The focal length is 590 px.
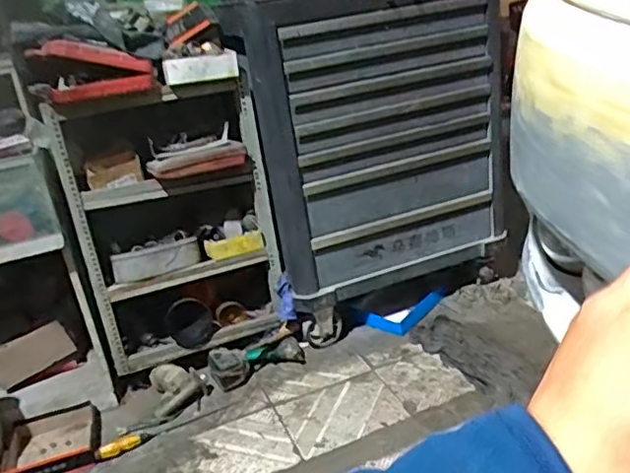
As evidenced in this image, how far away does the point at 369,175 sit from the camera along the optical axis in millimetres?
1805

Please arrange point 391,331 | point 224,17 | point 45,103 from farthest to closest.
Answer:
point 391,331 > point 224,17 > point 45,103

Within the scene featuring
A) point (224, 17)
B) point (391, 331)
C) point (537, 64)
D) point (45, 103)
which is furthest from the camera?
point (391, 331)

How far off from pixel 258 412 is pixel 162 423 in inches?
10.88

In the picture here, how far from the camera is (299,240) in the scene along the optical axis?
1.818 metres

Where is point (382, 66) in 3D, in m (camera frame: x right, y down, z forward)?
(0.192, -0.483, 1.664)

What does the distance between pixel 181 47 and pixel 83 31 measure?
296mm

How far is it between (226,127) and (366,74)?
1.494 ft

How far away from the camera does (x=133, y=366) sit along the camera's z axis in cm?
182.1

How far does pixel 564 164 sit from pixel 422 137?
55.31 inches

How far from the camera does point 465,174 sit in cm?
190.8

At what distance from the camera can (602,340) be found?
252 mm

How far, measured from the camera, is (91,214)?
5.401 feet

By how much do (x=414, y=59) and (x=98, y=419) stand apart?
1422mm

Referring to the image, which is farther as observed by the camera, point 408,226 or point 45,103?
point 408,226

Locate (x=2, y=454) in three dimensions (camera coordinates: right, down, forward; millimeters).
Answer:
(-912, 636, 1709)

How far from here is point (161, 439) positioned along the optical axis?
1637 millimetres

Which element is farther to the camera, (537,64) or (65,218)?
(65,218)

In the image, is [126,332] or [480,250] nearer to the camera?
[126,332]

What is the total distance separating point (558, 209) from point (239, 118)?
4.516 ft

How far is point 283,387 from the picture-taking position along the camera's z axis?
1778mm

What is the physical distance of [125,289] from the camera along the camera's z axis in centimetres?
172.9

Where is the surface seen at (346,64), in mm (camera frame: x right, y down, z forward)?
(89, -476, 1622)
